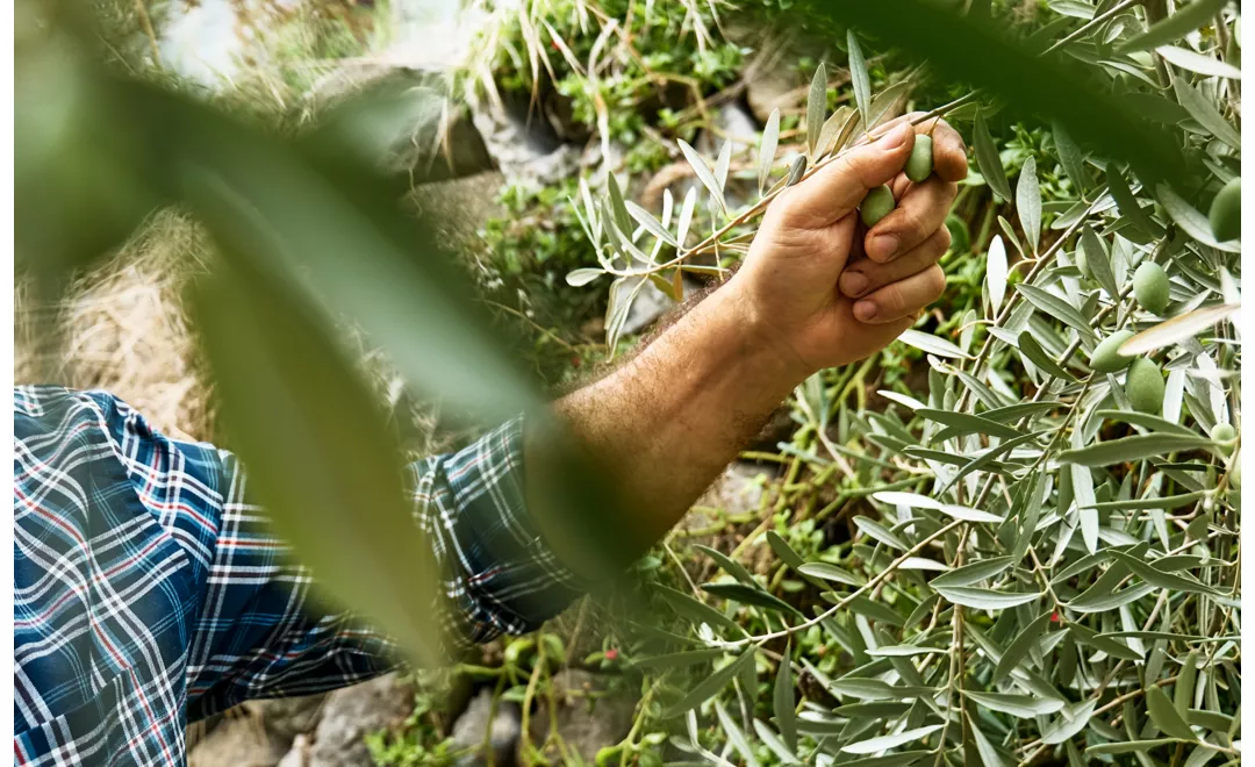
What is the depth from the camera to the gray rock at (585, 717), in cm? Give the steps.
Opposite edges: (530, 720), (633, 720)
True size parallel to the image plane ≈ 17.9 cm
Apparent size = 633 - 530 = 103 px
Focal length ≈ 940 px
Distance from the camera = focal length * true size / apparent size = 940 * 17.9 / 103 = 163.4 cm
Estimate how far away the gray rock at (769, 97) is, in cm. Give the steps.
Opposite edges: (746, 94), (800, 94)
True size parallel to the image plane ≈ 8.8 cm
Apparent size = 800 - 746 = 54 px
Distance from the camera = focal length * true size / apparent size = 940 * 8.8 / 54 = 153.2 cm
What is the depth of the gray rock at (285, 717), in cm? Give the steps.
Opposite edges: (252, 708), (326, 700)
True size parallel to the image plane ≈ 14.6 cm
Apparent size = sqrt((326 - 252)^2 + (708 - 700)^2) = 74 px
Distance from the camera = focal length * true size / apparent size = 940 * 14.6 / 74 = 185.5 cm
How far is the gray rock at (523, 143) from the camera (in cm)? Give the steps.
Opposite edges: (470, 108), (577, 171)
True size parallel to the image plane ≈ 23.1 cm
Apparent size = sqrt((577 - 470)^2 + (171 - 108)^2) = 124 px
Distance from the camera = focal length * true size / apparent size = 940 * 23.1 / 124 = 175.1 cm
